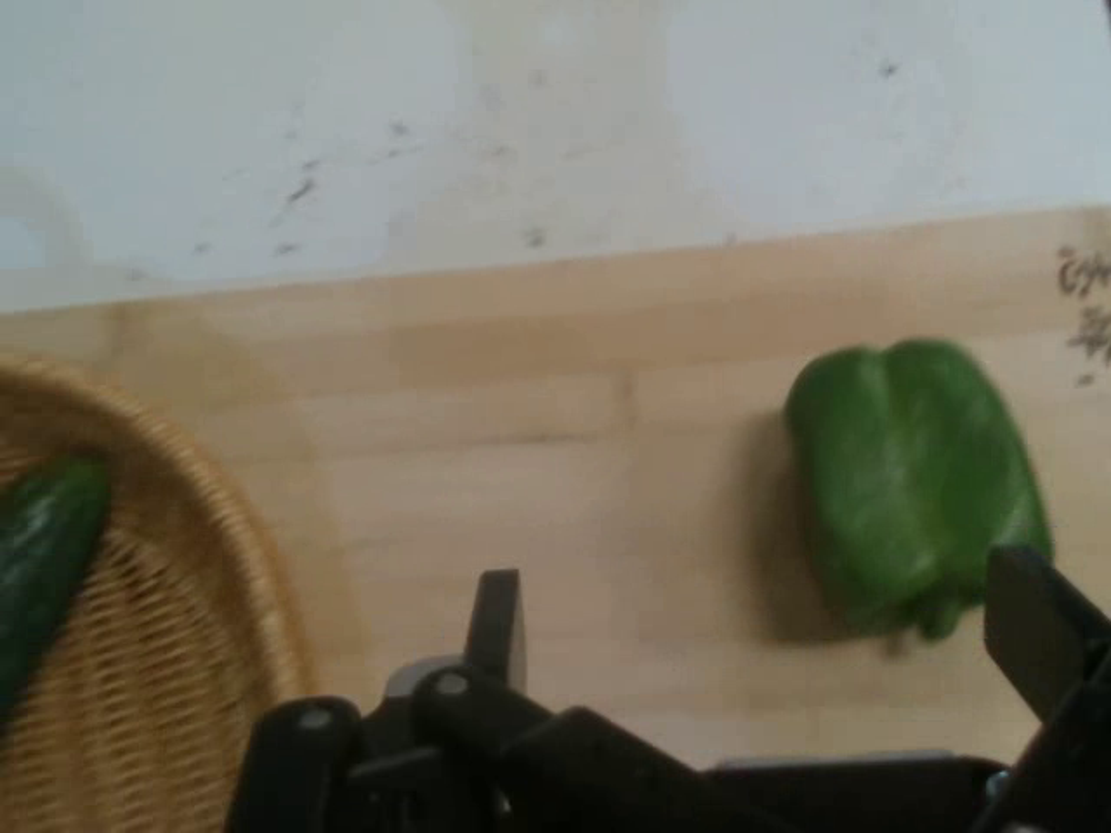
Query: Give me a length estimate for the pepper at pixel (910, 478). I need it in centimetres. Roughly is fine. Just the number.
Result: 9
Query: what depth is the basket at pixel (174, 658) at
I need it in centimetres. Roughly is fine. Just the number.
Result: 36
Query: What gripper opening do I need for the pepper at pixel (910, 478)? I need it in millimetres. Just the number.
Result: 62
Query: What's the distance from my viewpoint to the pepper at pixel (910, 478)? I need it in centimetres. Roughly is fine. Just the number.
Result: 30
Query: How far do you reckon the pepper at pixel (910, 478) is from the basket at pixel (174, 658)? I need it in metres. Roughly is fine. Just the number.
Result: 0.25
